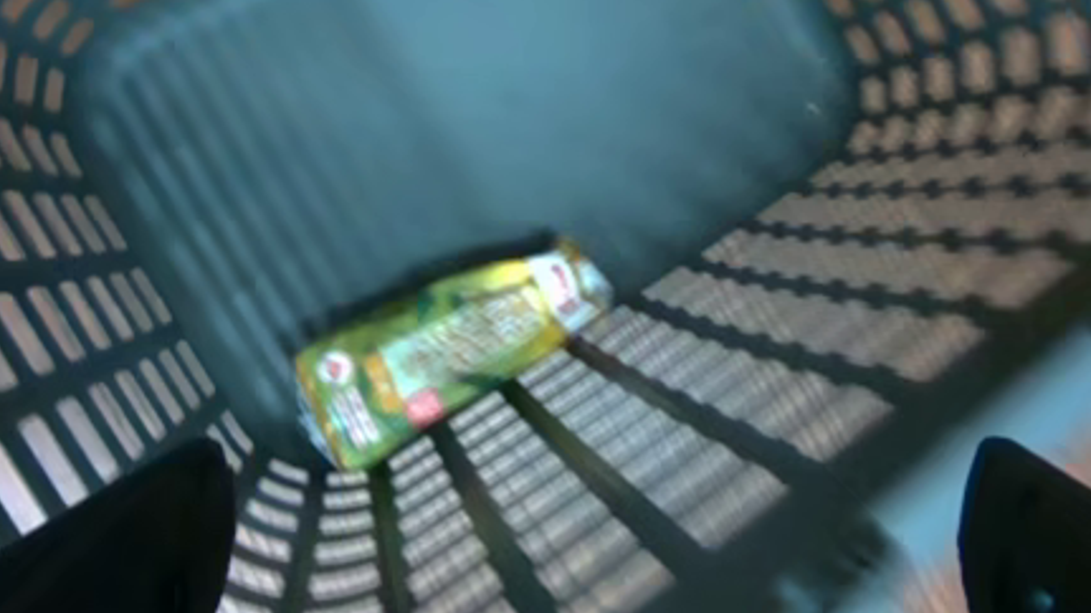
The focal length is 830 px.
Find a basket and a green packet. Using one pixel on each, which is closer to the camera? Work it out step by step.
Basket: at (869, 21), depth ~ 42.6 cm
Green packet: at (396, 368), depth ~ 33.6 cm
Depths: 33.6 < 42.6
Answer: green packet
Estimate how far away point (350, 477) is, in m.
0.331
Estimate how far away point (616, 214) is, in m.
0.419
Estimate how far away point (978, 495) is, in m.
0.087
